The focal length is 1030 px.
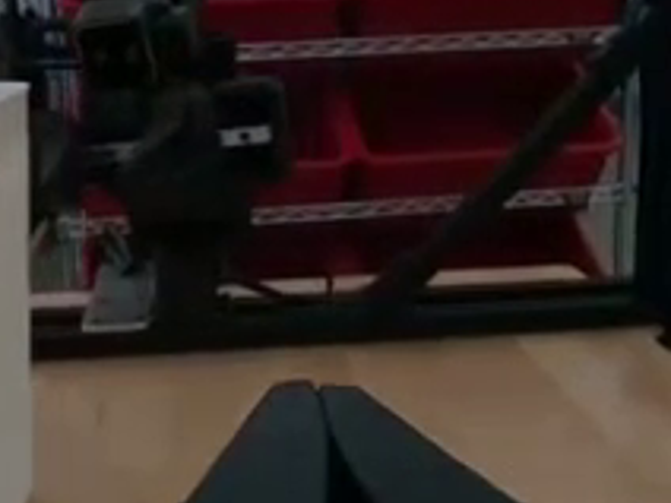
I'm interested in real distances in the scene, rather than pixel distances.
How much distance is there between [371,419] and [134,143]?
50.3 cm

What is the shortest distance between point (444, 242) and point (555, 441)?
8.40 inches

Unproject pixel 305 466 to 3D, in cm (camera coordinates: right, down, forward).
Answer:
(-0.3, 1.7, 8.3)

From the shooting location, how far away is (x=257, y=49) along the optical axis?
1.861 m

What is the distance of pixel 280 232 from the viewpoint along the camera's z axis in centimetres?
204.7

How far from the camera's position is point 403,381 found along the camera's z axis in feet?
2.284

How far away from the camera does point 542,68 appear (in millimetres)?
2122

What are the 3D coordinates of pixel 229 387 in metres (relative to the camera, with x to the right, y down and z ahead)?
(-0.073, 0.091, 0.685)

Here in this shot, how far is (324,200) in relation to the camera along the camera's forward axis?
6.544 ft

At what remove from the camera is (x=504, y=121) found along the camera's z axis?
2.109 meters

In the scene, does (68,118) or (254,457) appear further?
(68,118)

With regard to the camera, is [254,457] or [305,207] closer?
[254,457]

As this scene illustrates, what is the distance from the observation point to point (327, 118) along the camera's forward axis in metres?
2.050

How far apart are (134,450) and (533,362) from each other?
0.291m

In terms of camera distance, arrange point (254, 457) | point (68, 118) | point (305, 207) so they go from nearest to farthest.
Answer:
point (254, 457)
point (68, 118)
point (305, 207)

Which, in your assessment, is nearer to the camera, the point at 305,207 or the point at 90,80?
the point at 90,80

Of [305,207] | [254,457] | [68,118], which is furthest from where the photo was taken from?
[305,207]

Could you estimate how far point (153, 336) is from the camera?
2.476 ft

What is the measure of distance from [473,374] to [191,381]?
0.630 ft

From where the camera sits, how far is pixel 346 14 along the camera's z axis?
187.2cm

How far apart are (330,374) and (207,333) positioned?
10.8cm

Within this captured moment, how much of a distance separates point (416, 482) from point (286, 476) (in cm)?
1.0

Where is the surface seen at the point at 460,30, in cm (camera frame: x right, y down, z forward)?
(22.8, -41.5, 195.1)
